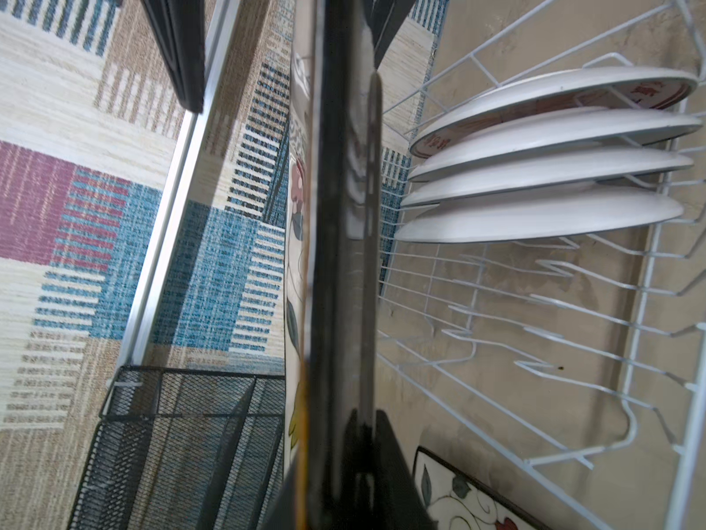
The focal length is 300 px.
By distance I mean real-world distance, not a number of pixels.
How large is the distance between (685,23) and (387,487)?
0.41 metres

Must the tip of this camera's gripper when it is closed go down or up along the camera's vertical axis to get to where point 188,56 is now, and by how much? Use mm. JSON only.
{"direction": "up", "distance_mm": 110}

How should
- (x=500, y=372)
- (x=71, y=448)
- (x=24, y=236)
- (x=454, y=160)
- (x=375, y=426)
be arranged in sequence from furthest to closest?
(x=71, y=448), (x=24, y=236), (x=500, y=372), (x=454, y=160), (x=375, y=426)

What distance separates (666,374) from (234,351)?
524 millimetres

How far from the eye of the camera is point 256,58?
1.598 ft

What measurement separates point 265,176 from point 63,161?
26.6 cm

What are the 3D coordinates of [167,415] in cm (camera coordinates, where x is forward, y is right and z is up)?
(41.3, -25.7, -19.4)

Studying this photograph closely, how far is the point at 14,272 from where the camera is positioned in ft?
1.23

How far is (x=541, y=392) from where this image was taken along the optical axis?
29.1 cm

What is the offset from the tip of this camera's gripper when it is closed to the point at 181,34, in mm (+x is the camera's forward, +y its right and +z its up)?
(-9, -50, 113)

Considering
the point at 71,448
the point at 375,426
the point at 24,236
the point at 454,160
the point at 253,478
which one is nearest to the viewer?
the point at 375,426

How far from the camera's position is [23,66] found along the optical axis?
360 millimetres

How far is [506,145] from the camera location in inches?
7.12

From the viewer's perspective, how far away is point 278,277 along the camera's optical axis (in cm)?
53.6

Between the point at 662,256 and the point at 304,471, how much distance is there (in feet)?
1.01

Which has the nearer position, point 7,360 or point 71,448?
point 7,360

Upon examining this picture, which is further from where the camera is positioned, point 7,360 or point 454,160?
point 7,360

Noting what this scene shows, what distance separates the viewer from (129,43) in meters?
0.41

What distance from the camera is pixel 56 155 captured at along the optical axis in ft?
1.26

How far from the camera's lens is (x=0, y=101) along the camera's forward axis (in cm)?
35.3

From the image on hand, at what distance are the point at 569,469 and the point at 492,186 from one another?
0.797 feet

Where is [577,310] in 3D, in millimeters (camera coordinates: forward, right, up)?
(277, 207, -39)

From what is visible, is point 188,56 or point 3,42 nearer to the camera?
point 188,56

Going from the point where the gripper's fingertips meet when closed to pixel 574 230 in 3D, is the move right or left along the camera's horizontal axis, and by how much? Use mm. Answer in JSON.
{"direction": "right", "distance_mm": 122}

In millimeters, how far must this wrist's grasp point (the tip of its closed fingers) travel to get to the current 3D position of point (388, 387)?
432

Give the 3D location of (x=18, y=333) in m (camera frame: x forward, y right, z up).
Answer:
(0.383, -0.437, -0.083)
